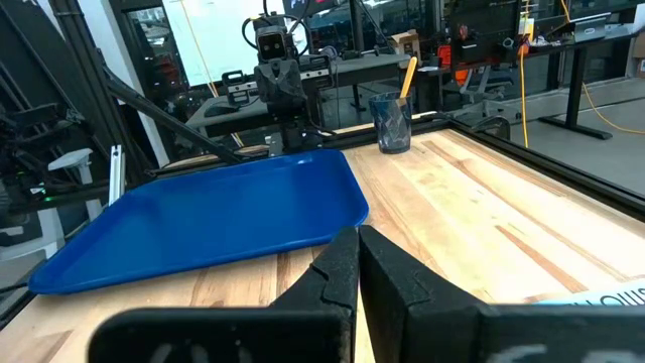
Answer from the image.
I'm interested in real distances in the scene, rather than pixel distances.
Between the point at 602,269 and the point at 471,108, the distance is 4.03 m.
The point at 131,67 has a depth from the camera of 3.15 m.
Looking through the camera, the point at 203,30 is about 3.04 m away.
